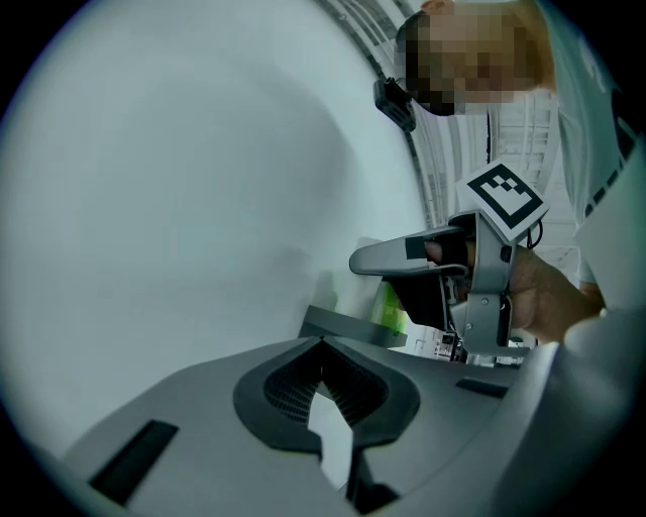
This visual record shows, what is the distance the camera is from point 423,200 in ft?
4.75

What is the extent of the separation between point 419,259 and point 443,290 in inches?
2.40

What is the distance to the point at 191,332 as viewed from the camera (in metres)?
0.08

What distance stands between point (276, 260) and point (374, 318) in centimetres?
14.6

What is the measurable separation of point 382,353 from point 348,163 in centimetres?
27.4

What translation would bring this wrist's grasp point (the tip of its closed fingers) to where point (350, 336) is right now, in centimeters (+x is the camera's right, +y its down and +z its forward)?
(1.8, 2.0, 2.4)

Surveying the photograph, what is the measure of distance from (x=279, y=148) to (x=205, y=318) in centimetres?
16.8

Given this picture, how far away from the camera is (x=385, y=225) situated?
14.67 inches

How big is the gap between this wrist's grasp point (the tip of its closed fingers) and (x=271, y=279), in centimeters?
7.2

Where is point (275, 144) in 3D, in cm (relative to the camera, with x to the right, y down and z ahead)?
(-4.9, -11.7, 12.9)

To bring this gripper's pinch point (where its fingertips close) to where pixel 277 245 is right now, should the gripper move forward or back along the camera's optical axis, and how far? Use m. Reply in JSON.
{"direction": "forward", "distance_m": 0.032}

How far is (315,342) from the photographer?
3.73 inches

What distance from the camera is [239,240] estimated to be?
11.2cm

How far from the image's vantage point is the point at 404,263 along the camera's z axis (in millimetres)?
115

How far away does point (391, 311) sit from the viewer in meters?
0.19

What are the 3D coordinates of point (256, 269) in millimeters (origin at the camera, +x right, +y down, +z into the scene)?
(-58, 8, 126)

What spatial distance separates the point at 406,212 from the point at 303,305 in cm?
65.2

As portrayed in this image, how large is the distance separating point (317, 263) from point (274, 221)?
0.07 m

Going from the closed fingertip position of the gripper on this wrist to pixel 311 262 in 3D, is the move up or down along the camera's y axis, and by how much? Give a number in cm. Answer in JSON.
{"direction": "up", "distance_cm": 5.0}

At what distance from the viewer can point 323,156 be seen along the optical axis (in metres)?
0.19

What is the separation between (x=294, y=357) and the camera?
0.07 meters

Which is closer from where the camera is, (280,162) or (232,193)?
(232,193)

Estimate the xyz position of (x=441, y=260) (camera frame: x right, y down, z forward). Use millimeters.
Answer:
(100, 0, 110)

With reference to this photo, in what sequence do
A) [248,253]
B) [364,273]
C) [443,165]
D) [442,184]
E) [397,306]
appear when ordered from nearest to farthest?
[248,253]
[364,273]
[397,306]
[443,165]
[442,184]

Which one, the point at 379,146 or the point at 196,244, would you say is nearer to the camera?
the point at 196,244

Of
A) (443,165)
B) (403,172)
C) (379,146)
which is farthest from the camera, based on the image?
(443,165)
